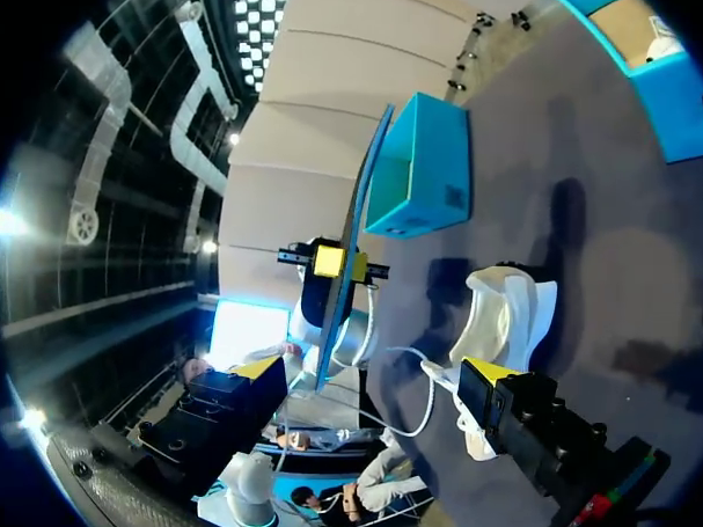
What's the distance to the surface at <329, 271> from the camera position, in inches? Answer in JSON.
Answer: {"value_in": 8.4}
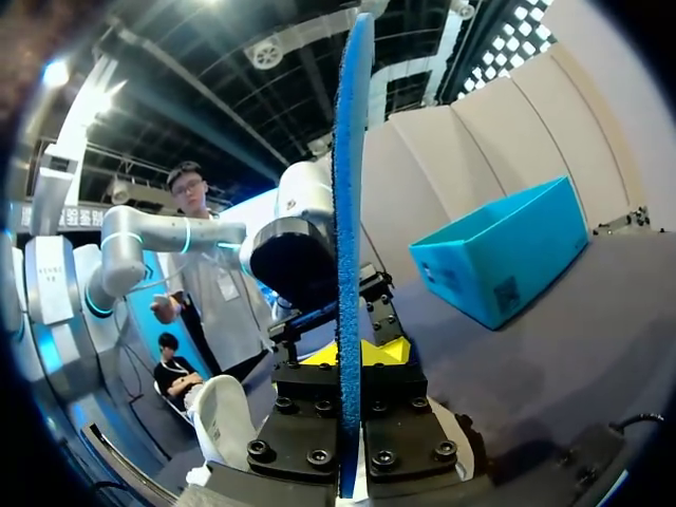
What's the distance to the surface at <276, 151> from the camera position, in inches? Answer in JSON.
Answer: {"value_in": 224.2}
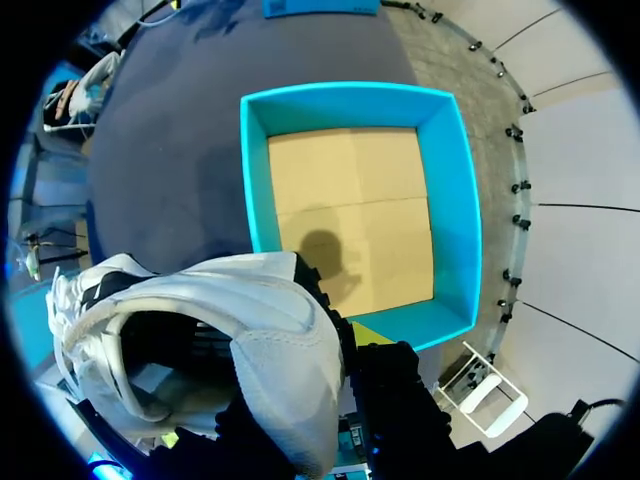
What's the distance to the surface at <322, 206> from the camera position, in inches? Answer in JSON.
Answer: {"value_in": 14.1}
